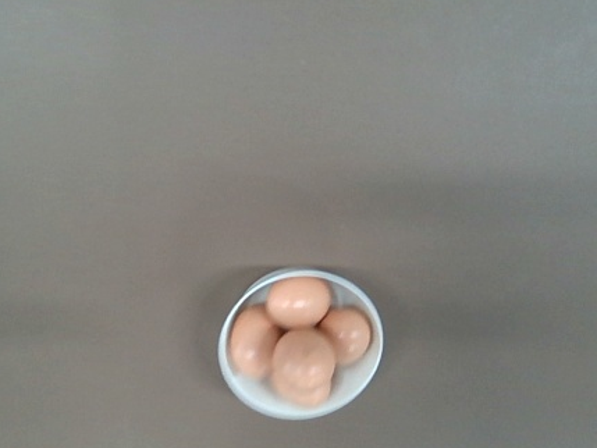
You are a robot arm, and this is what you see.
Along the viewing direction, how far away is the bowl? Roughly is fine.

408 mm

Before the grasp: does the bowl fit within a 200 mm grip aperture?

yes

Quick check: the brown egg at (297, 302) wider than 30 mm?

yes

